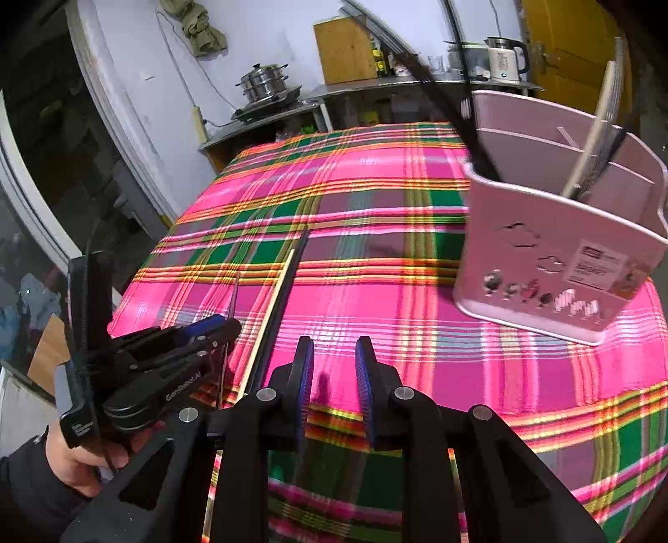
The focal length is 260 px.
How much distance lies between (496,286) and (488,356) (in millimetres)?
48

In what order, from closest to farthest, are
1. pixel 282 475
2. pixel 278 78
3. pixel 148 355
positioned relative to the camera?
pixel 282 475
pixel 148 355
pixel 278 78

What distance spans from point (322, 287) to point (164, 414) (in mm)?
163

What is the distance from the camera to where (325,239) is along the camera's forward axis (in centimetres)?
27.2

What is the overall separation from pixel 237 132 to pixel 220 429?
1410 mm

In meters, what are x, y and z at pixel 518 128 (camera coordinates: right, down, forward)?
(0.134, -0.110, 0.124)

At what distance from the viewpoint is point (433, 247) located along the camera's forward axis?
0.731 ft

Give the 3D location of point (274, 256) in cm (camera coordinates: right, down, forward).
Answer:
(-6.3, -2.7, 27.8)

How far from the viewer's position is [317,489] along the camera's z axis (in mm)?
122

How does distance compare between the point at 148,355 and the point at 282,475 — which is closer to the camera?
the point at 282,475

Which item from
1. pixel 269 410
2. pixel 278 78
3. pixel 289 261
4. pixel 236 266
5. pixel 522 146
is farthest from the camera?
pixel 278 78

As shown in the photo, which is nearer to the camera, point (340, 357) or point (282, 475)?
point (282, 475)

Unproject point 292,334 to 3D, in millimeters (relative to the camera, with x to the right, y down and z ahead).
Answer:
(-32, 44, 205)

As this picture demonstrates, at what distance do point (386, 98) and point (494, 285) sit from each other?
4.792 ft

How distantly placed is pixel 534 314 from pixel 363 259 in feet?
0.512

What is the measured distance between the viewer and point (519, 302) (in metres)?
0.142

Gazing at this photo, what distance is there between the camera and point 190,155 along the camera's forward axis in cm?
113.1

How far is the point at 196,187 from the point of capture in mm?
1233

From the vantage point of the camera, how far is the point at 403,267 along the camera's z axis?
0.714 ft

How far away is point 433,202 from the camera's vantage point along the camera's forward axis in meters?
0.262

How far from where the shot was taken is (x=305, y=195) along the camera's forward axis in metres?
0.337

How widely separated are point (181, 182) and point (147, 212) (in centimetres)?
74.0

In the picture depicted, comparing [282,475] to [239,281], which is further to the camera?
[239,281]
